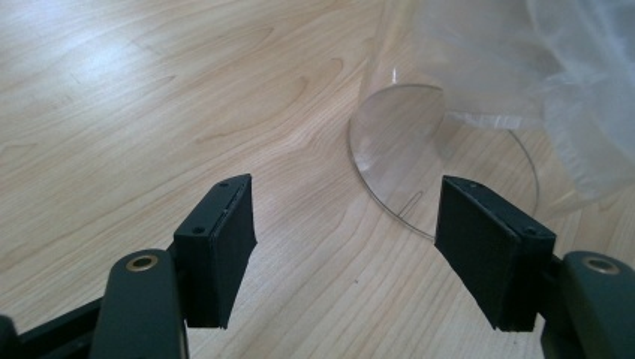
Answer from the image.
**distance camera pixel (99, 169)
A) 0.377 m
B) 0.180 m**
B

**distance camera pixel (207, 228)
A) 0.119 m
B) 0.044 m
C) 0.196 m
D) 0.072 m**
D

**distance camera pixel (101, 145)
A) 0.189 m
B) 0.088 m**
A

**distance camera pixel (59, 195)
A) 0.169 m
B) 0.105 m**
A

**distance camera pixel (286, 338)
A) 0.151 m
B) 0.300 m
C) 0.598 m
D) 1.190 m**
A

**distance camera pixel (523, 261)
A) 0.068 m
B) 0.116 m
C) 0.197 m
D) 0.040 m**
A

